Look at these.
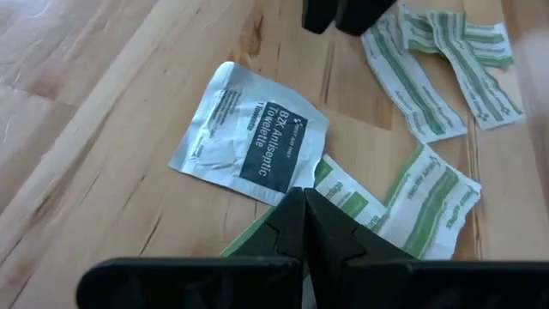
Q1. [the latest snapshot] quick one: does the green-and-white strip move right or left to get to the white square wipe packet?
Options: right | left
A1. left

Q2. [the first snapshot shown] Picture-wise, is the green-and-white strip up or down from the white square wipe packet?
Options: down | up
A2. down

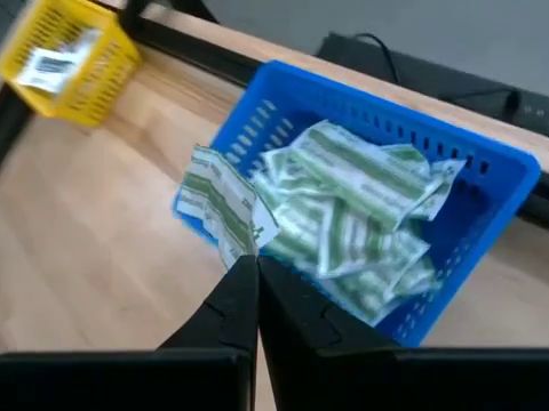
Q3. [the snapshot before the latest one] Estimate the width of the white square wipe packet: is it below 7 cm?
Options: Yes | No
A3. Yes

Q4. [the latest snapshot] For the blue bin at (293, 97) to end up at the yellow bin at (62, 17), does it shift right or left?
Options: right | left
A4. left

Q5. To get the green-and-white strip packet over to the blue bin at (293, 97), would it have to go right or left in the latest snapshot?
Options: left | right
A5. left

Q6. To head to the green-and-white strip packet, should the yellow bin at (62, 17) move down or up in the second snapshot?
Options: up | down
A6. down

